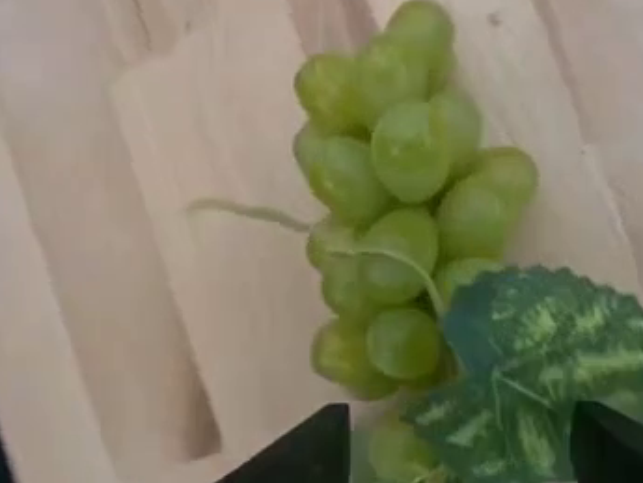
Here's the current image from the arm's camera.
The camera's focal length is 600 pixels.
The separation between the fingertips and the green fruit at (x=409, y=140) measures 2.3in.
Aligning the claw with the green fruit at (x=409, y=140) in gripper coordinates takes 0.4in to the left and 1.8in up.
